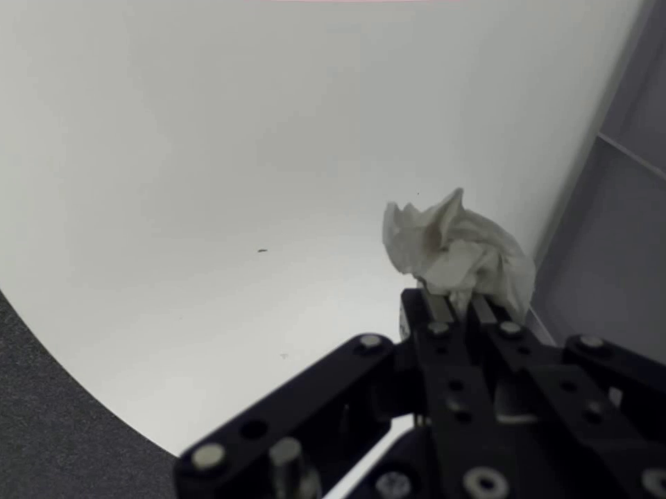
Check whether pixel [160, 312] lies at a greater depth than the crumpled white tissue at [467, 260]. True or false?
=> true
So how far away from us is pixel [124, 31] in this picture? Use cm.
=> Somewhere near 30.3cm.
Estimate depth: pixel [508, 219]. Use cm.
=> I'd estimate 40.7cm.
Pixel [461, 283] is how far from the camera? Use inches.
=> I'd say 6.0in.
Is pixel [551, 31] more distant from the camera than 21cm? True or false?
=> true
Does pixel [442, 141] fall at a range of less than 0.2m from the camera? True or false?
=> false
